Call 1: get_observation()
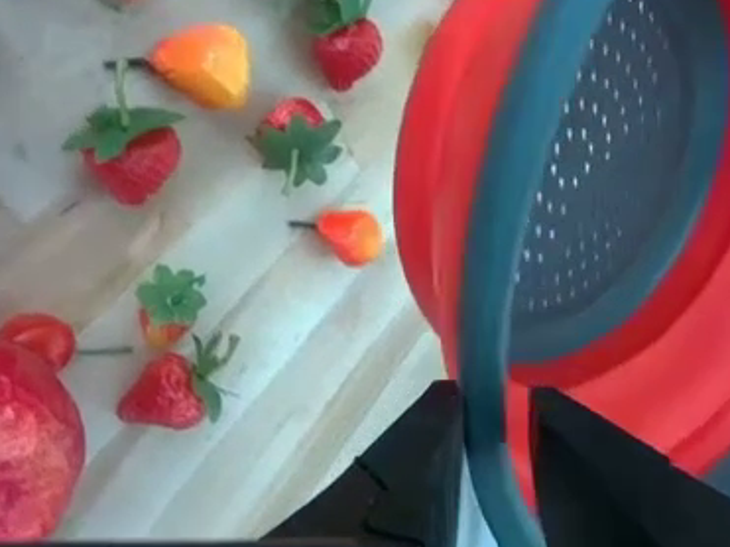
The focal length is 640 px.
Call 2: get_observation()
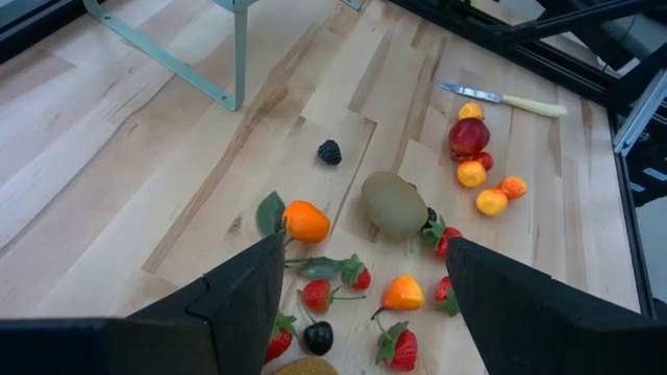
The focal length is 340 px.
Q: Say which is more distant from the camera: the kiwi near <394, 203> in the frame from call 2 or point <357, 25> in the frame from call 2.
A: point <357, 25> in the frame from call 2
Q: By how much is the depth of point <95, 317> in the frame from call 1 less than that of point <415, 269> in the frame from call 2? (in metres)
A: 0.072
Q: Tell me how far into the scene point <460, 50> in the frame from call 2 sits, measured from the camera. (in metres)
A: 0.554
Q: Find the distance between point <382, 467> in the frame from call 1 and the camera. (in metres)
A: 0.074
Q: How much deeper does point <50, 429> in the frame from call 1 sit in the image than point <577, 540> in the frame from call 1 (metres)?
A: 0.112
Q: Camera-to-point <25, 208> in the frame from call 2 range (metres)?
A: 0.268
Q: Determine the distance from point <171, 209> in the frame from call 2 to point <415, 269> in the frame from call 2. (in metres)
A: 0.235
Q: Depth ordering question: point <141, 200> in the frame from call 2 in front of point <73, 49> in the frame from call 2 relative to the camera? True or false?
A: true
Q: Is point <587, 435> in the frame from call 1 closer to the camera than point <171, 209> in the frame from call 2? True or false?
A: true
